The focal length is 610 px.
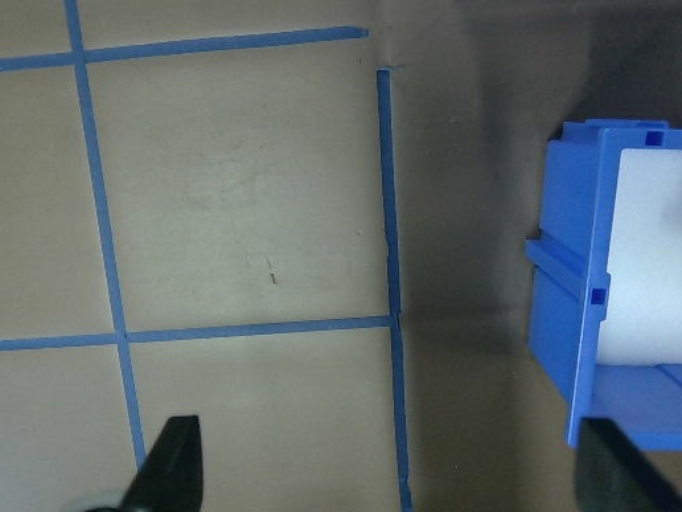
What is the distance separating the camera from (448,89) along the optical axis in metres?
0.478

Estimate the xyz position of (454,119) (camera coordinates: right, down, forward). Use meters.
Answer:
(0.090, -0.108, 0.484)

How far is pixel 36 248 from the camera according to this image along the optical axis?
0.516 meters

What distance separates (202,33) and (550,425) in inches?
17.39

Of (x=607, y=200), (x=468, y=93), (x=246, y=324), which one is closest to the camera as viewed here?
(x=607, y=200)

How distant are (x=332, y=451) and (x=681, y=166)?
0.373 metres

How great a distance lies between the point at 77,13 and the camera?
18.44 inches

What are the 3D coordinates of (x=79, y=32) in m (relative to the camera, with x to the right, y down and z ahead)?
(-0.206, -0.176, 0.472)

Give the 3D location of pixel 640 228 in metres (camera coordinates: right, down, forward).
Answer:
(0.233, -0.022, 0.482)

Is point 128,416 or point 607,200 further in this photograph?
point 128,416

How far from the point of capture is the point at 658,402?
1.447ft

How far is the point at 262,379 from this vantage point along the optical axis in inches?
21.35

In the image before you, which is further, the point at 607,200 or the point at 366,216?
the point at 366,216

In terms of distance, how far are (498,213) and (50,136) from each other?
0.372 metres

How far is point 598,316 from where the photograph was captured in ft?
1.253

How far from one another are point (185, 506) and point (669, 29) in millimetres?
492

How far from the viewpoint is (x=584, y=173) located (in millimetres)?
403

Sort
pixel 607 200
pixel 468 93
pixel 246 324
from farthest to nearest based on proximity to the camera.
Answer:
pixel 246 324 > pixel 468 93 > pixel 607 200

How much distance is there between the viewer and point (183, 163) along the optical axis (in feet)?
1.628

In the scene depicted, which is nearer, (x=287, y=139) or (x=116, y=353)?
(x=287, y=139)

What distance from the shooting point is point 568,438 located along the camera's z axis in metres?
0.400

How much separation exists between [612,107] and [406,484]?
1.207 ft

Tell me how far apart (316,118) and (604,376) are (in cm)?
30.4
